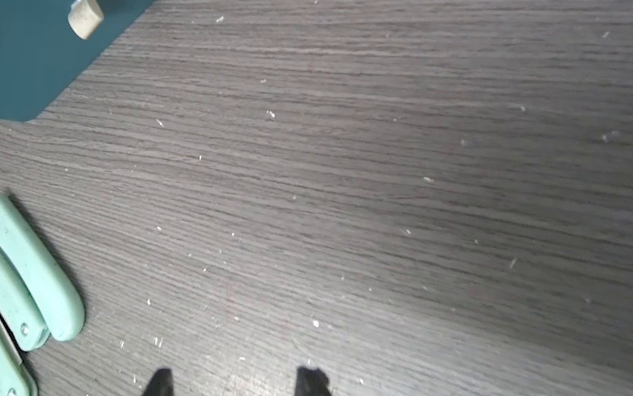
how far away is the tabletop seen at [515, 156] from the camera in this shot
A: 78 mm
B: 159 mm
B: 159 mm
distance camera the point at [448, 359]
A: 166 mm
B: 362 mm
A: 166 mm
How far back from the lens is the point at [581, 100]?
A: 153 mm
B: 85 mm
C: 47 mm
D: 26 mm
A: 153 mm
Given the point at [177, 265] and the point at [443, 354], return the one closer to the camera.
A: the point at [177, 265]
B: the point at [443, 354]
B: the point at [443, 354]
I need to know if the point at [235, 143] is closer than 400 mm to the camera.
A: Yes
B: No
A: Yes
